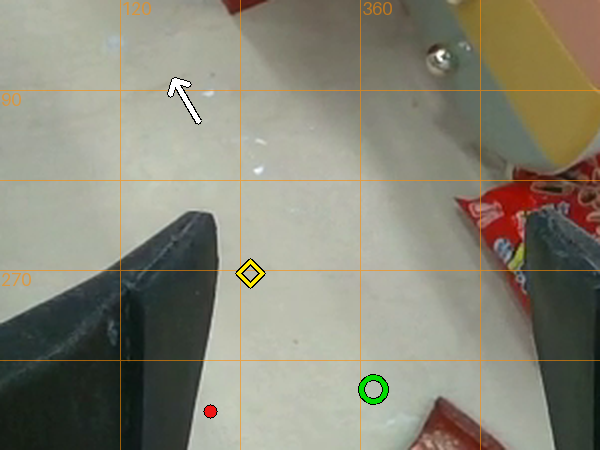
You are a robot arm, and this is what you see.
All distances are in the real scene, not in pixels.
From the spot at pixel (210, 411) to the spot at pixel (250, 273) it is eighty-seven millimetres.
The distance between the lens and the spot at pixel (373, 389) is four hundred eighty-seven millimetres.
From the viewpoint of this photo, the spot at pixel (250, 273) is five hundred seventeen millimetres away.
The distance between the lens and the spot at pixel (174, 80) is five hundred seventy-one millimetres.
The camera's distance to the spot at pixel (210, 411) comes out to four hundred eighty-seven millimetres.
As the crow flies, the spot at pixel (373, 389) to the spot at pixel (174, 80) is two hundred sixty millimetres.
